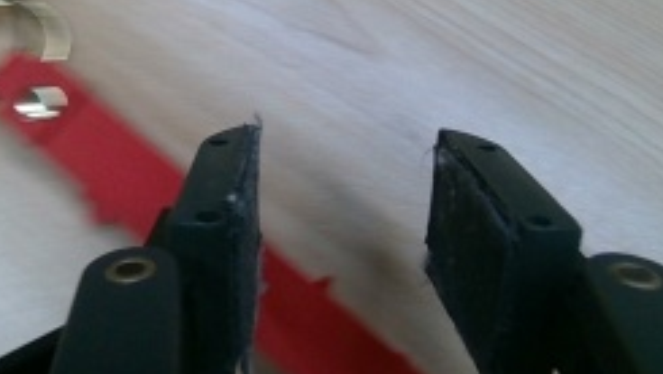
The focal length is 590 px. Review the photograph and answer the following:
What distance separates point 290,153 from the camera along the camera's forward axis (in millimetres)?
129

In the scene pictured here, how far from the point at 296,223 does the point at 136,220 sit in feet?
0.110

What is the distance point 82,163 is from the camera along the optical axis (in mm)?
124

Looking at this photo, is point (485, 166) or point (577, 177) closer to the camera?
point (485, 166)

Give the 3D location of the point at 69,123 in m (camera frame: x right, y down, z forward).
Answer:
(-0.058, -0.014, 0.126)

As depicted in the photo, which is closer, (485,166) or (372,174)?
(485,166)

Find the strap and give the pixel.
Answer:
(166, 193)

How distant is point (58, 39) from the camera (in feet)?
0.435

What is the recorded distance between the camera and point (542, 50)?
5.40 inches

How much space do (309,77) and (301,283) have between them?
0.046 m

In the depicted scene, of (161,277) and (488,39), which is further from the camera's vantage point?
(488,39)

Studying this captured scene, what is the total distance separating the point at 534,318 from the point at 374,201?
0.056 meters

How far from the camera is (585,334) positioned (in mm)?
67

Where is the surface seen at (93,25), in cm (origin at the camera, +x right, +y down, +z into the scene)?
(-5.6, -3.8, 13.4)

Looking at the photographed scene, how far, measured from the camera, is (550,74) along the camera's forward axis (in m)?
0.136

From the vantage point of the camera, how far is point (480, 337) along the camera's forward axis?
0.081 metres

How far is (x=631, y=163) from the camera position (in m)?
0.132

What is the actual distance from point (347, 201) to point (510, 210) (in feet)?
0.182
